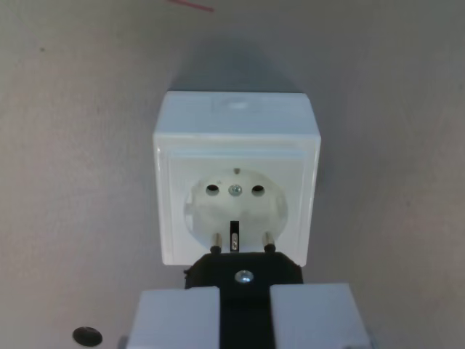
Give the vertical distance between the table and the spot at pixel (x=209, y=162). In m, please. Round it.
0.05
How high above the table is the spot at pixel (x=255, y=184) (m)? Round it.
0.03
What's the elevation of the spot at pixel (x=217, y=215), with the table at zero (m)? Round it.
0.03
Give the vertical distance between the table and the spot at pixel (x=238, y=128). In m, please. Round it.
0.04
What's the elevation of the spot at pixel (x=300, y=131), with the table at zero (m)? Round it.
0.04
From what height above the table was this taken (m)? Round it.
0.19
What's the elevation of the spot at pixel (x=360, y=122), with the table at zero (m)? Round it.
0.00
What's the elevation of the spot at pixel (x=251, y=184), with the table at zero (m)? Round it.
0.03
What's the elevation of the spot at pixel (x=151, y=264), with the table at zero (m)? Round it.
0.00
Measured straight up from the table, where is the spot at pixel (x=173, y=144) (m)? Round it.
0.05
